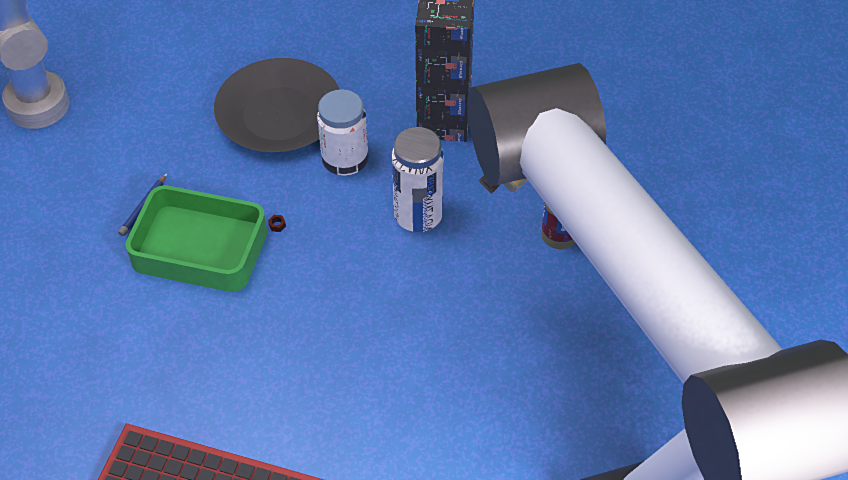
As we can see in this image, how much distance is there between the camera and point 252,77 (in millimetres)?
1757

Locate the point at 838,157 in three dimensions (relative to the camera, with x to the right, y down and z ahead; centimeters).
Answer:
(54.2, -10.8, 168.6)

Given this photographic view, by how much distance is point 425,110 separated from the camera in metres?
1.663

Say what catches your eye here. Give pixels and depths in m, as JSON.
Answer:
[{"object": "box", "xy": [444, 66], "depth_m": 1.595}, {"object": "tray", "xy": [197, 238], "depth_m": 1.607}]

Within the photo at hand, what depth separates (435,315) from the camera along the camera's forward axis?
1540 millimetres

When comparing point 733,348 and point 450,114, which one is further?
point 450,114

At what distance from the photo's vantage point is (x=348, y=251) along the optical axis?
1597 millimetres

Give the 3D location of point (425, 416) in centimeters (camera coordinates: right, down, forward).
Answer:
(0.2, 19.9, 145.8)

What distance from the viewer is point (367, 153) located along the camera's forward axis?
1.668 m

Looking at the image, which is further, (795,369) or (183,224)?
(183,224)

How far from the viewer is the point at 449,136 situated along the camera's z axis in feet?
5.572

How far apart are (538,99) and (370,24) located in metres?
0.755

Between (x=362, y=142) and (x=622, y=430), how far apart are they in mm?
489

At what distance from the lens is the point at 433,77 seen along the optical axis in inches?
63.50

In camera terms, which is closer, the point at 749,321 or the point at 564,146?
the point at 749,321

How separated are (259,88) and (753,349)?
100.6 centimetres

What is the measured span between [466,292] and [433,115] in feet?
0.830

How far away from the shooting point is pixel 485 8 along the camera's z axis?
1.858 metres
